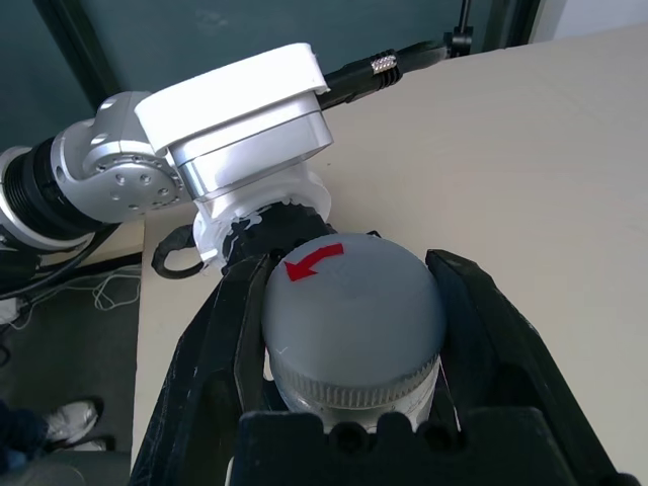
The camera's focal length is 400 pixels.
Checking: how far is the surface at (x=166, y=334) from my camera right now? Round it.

approximately 36 centimeters

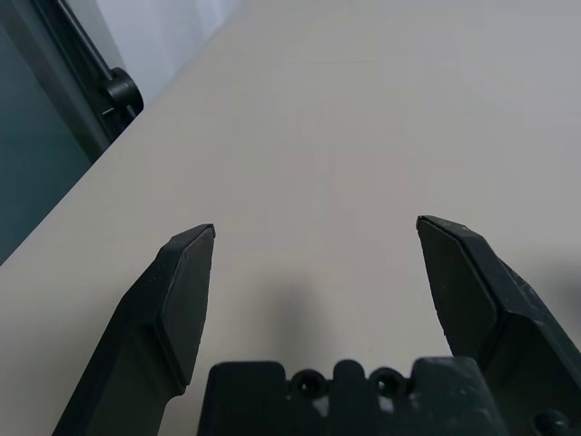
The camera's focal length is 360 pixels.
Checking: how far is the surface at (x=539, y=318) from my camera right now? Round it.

approximately 7 centimeters

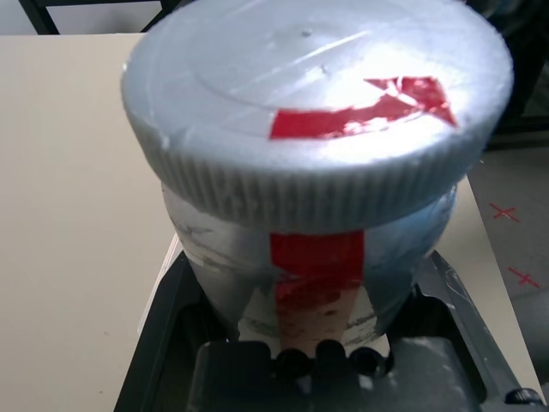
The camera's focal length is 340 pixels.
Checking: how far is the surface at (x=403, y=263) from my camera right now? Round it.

approximately 7 centimeters

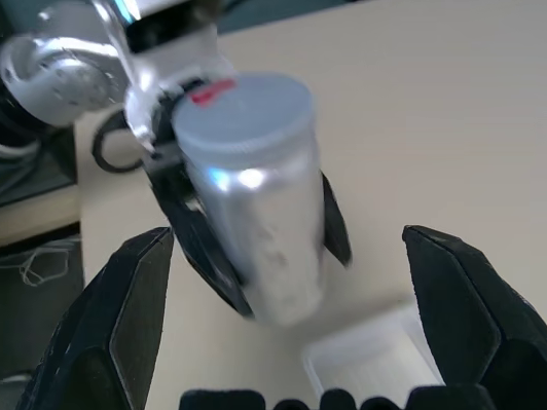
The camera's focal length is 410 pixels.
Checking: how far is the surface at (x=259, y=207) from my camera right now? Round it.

approximately 15 centimeters

